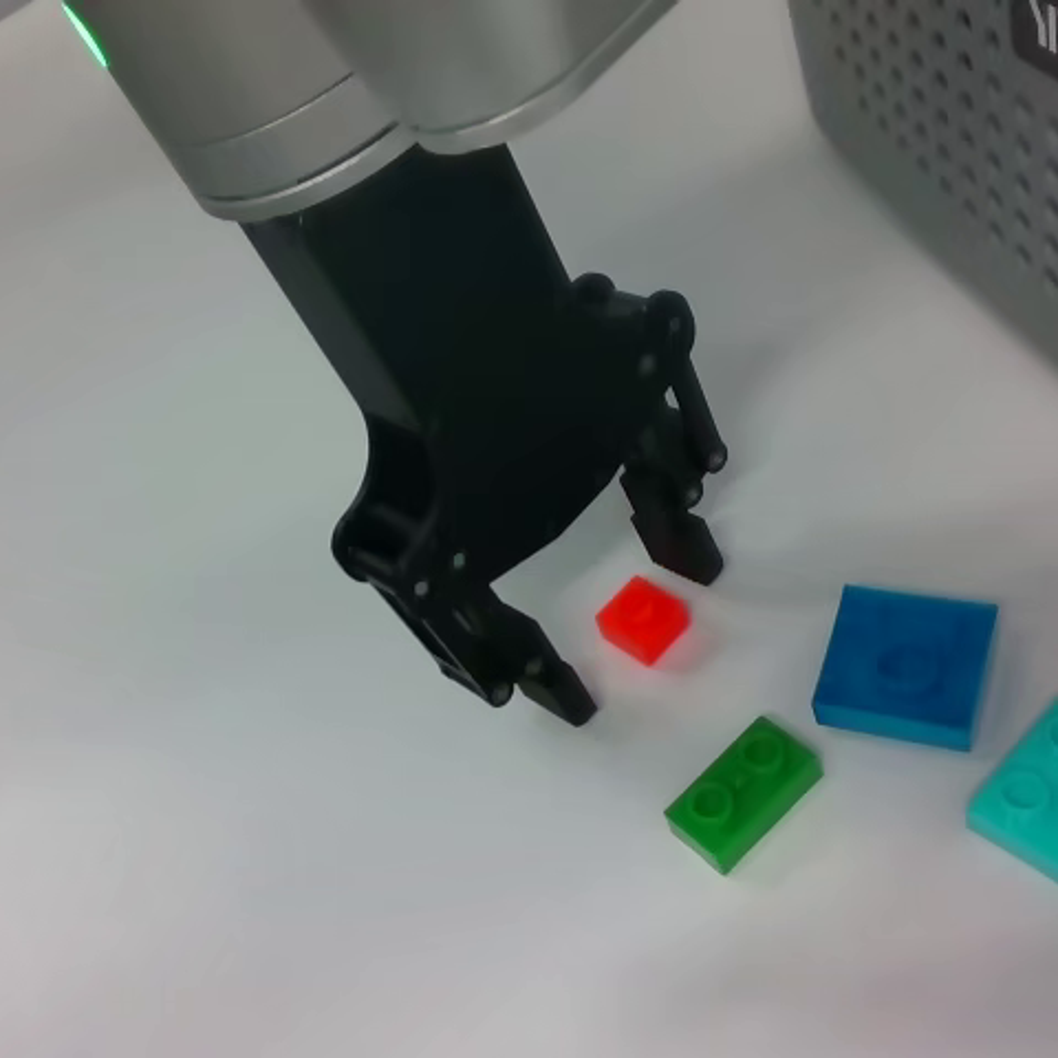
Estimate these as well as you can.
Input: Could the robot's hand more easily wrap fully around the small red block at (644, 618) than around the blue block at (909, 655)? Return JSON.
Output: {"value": "yes"}
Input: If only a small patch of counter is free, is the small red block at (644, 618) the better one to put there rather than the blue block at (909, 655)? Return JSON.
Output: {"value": "yes"}
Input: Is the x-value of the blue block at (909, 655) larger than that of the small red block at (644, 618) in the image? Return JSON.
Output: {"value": "yes"}
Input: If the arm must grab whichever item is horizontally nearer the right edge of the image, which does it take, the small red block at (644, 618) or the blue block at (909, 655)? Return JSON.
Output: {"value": "the blue block"}
